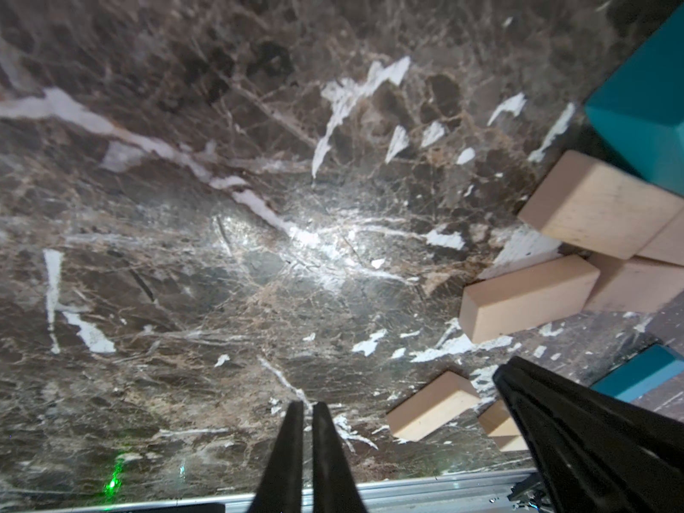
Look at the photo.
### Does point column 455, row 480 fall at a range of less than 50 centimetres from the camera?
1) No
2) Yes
2)

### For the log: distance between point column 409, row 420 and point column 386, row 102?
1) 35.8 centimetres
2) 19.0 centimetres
2)

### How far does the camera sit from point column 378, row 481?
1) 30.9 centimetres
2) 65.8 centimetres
1)

